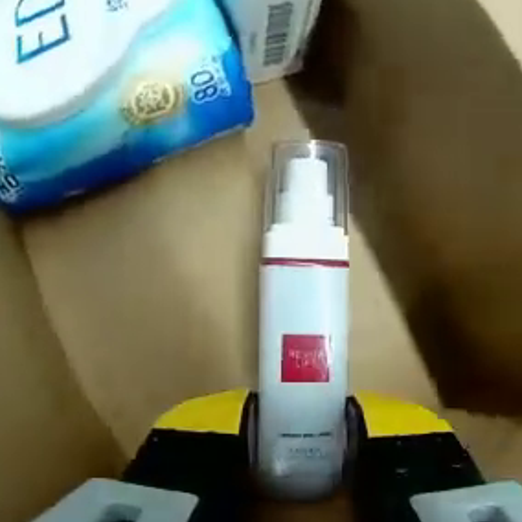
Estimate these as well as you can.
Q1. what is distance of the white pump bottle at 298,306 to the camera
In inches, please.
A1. That's 3.8 in.

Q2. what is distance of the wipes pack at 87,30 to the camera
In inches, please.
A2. That's 3.4 in.

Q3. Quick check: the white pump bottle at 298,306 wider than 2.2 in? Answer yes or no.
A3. No

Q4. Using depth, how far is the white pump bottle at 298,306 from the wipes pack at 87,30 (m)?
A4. About 0.094 m apart.

